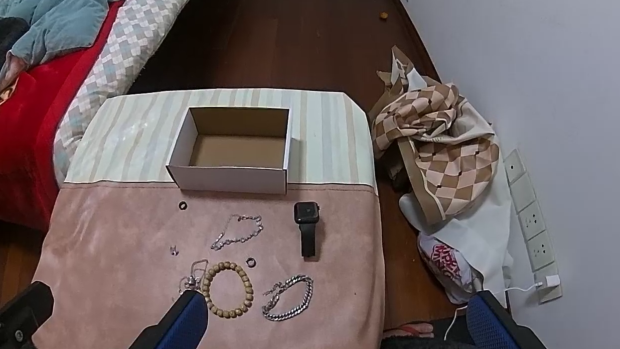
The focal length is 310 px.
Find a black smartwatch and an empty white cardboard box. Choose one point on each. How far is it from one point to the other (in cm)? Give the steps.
Black smartwatch: pixel (307, 225), depth ≈ 40.8 cm
Empty white cardboard box: pixel (229, 175), depth ≈ 42.0 cm
Difference across the image ≈ 13.3 cm
Depth difference = 42.0 − 40.8 = 1.2 cm
Straight-line distance = √(difference across the image² + depth difference²) = √(13.3² + 1.2²) = 13.4 cm
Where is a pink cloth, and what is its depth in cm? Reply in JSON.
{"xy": [114, 264], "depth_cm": 37.8}
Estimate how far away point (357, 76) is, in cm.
129.7
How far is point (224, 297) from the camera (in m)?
0.389
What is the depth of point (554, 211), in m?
0.638
